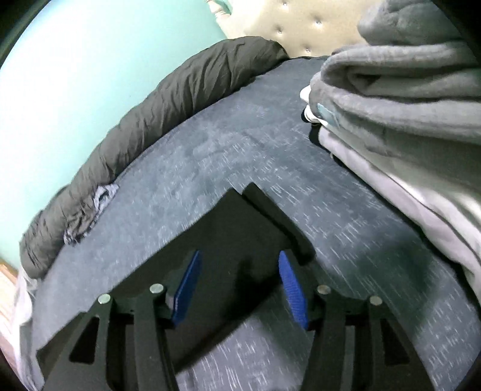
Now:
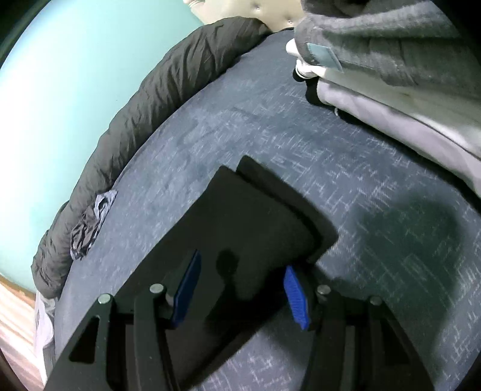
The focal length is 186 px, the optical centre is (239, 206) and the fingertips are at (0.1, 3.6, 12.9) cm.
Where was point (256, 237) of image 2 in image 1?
[253, 248]
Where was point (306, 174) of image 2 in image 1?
[297, 205]
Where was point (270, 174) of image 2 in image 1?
[269, 200]
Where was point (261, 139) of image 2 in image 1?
[265, 168]
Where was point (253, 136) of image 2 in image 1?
[258, 163]
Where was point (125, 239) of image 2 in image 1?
[127, 234]
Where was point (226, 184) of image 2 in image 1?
[232, 204]
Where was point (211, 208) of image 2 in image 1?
[217, 220]
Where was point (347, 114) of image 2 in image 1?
[339, 160]
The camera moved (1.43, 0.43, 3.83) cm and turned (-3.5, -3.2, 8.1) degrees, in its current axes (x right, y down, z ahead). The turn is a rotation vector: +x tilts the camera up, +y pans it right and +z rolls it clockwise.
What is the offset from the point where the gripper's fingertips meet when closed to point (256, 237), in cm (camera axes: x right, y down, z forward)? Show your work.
Match in image 1: (253, 248)
Lens distortion: small
Corrected for the turn = (253, 248) rotated by (3.5, 3.2, -8.1) degrees = (268, 233)
Shift in x = 268 − 256 = 12 px
Pixels from centre = 268 − 239 = 29 px
Depth = (focal length × move right − pixels from centre × move ahead) / shift = (186 × 1.43 − 29 × 3.83) / 12 = (265.98 − 111.07) / 12 = 154.91 / 12 = 12.9 cm
Right of the camera = (x − centre x) × depth / focal length = (256 − 239) × 12.9 / 186 = 1.2 cm
Down from the camera = (y − centre y) × depth / focal length = (237 − 206) × 12.9 / 186 = 2.2 cm
Offset = (right, down, depth) − fingertips = (1.2, 2.2, 12.9) − (0.1, 3.6, 12.9) = (1.1, -1.4, 0.0) cm
Would closing now pinch that exact spot? maybe
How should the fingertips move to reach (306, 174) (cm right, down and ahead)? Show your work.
Match in image 1: (297, 205)
Lens distortion: too large to triangulate
Depth by eye ≈ 14.2 cm
Right of the camera ≈ 5.5 cm
Down from the camera ≈ -2.6 cm
Offset = (right, down, depth) − fingertips = (5.5, -2.6, 14.2) − (0.1, 3.6, 12.9) = (5.4, -6.2, 1.3) cm
Would closing now pinch that exact spot? no
